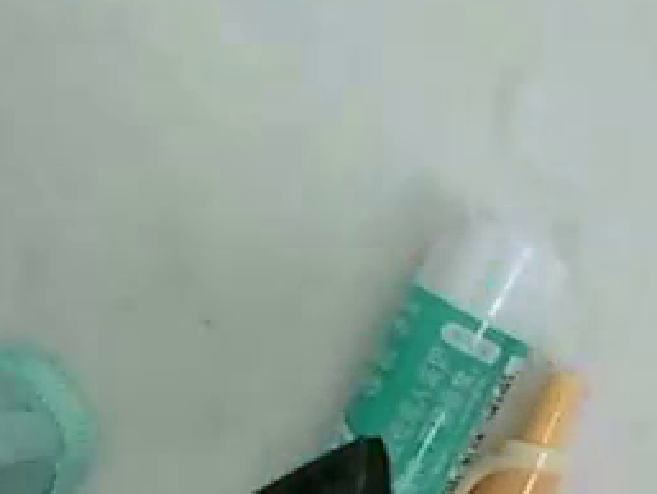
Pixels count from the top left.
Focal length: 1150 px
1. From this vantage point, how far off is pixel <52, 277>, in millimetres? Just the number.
195
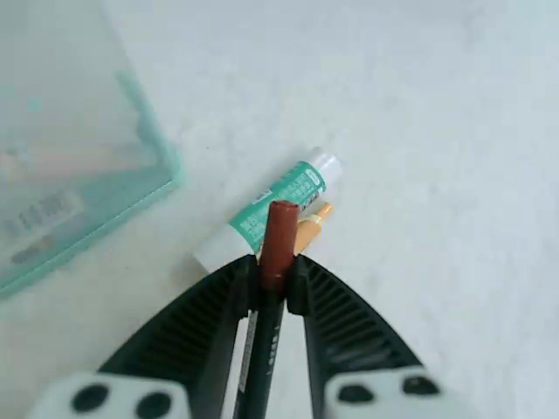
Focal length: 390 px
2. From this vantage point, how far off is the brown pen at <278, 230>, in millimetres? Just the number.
130
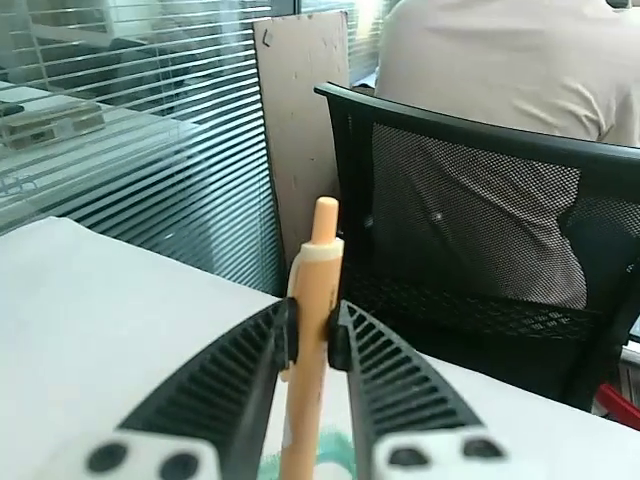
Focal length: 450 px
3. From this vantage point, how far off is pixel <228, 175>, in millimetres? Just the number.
1125
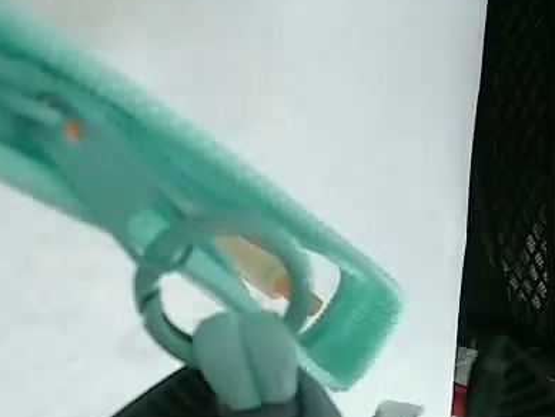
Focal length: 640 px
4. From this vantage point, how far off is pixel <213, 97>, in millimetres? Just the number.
347
